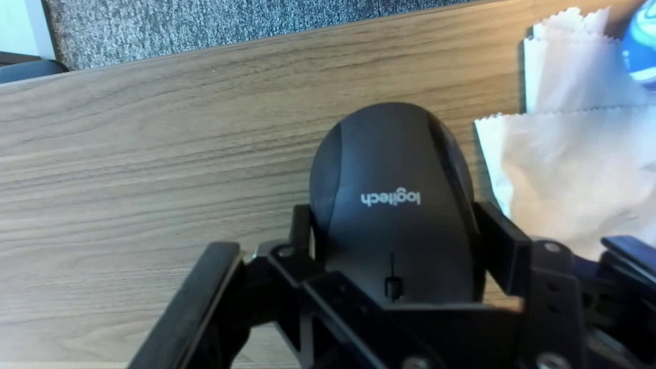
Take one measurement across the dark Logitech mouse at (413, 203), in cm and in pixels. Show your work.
Actual span ≈ 5.9 cm
Edge pixels: (313, 214), (472, 198)
Span in pixels = √((472 - 313)² + (214 - 198)²) = 160 px
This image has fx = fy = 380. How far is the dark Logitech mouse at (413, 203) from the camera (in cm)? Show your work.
Depth = focal length · actual span / span in pixels = 380 · 5.9 / 160 = 14.0 cm
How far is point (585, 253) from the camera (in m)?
0.209
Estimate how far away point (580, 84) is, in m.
0.196
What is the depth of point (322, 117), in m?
0.233
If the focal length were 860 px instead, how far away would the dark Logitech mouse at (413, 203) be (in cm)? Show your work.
Depth = focal length · actual span / span in pixels = 860 · 5.9 / 160 = 31.7 cm
